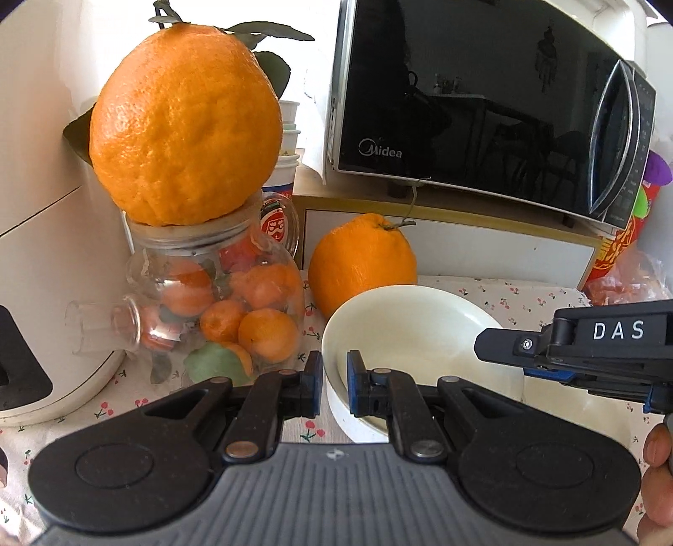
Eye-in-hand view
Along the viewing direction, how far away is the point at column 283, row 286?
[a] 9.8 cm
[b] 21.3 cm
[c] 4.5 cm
[b] 21.3 cm
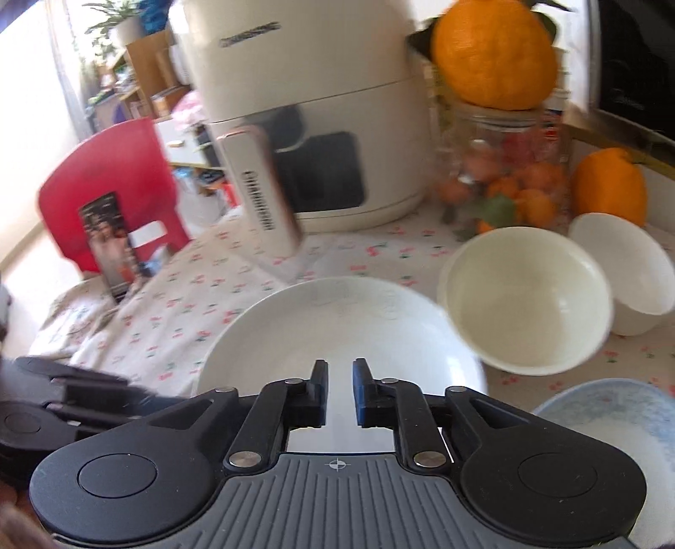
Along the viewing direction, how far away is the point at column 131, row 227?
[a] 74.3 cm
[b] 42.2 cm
[b] 42.2 cm
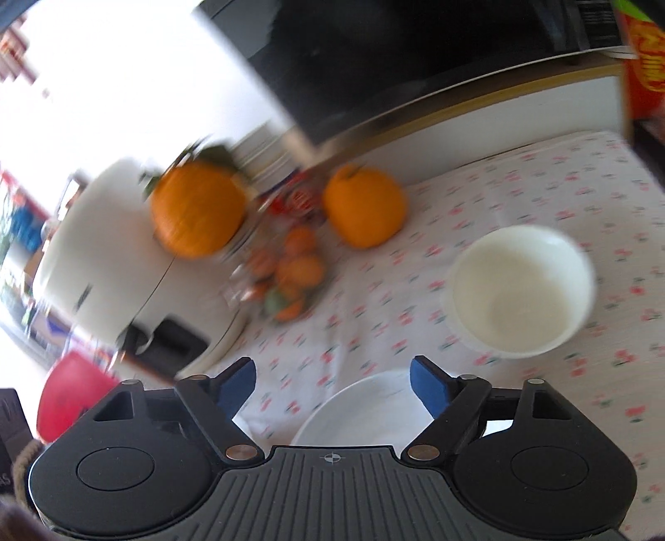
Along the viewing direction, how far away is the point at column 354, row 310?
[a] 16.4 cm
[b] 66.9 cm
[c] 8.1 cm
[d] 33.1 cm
[d] 33.1 cm
